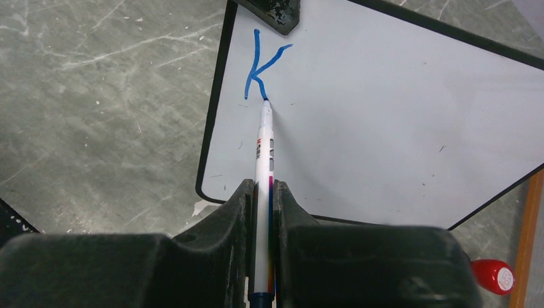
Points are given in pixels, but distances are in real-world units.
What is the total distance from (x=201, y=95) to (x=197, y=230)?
248mm

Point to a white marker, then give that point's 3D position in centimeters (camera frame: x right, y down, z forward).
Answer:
[263, 144], at (-0.8, -0.5, 16.0)

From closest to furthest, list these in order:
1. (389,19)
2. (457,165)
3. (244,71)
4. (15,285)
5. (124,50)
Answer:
(15,285)
(389,19)
(244,71)
(457,165)
(124,50)

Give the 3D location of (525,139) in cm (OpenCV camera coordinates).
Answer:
(20.3, -1.1, 22.6)

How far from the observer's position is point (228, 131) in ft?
0.71

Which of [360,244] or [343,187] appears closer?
[360,244]

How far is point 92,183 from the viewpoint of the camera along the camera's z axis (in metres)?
0.27

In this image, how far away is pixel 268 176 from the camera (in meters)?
0.14

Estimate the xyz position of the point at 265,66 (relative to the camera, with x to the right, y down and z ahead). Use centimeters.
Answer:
(-0.7, -5.5, 17.9)

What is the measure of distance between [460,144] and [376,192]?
0.279ft

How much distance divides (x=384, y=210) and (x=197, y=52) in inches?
10.67

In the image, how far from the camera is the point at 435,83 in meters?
0.19

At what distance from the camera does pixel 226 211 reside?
0.10 metres

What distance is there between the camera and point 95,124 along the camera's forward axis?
0.28 metres

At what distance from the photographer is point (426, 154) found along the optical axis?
0.781ft

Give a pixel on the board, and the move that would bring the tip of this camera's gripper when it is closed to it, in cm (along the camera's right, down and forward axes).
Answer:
(398, 109), offset (9.5, -5.0, 5.5)

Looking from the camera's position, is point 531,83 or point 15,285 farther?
point 531,83

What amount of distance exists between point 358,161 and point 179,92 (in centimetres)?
20.1

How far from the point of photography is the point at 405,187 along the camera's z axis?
271mm
